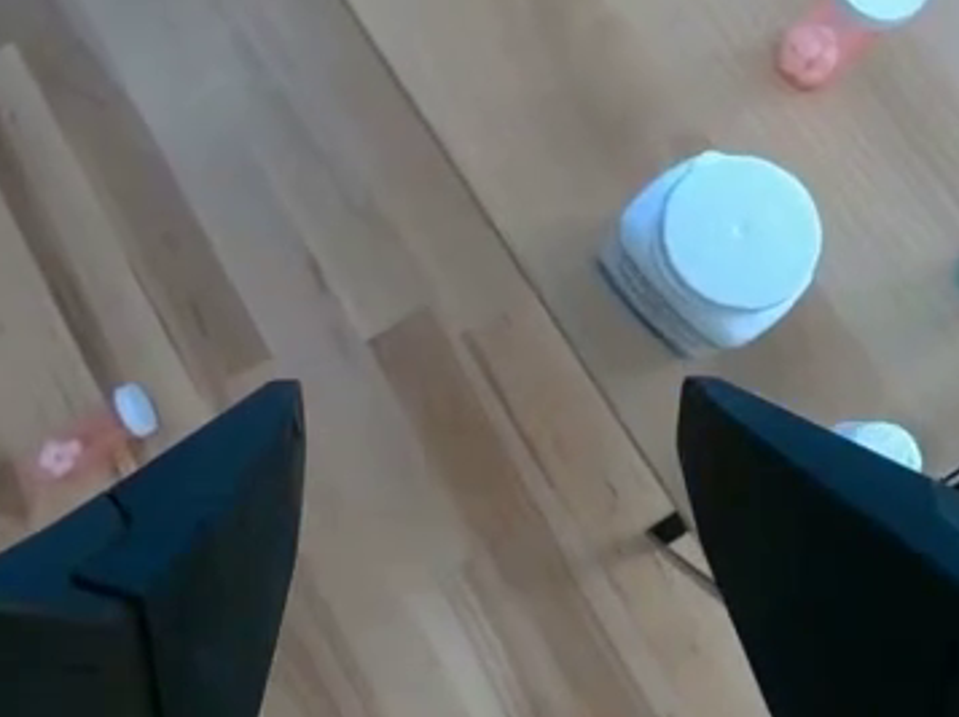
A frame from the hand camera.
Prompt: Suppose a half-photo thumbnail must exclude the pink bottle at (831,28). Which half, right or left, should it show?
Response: Left

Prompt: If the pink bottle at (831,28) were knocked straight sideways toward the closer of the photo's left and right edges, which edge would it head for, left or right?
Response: Right

